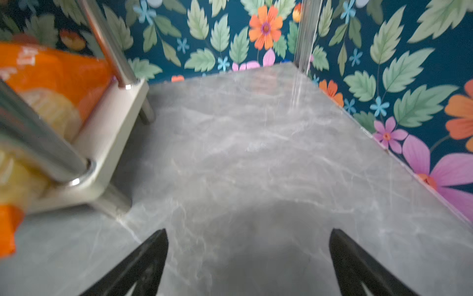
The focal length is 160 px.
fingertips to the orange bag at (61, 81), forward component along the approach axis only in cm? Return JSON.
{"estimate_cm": 12.2}
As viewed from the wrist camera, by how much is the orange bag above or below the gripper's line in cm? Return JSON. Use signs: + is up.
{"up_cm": 6.3}
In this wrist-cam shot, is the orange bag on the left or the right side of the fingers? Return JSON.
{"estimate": "left"}
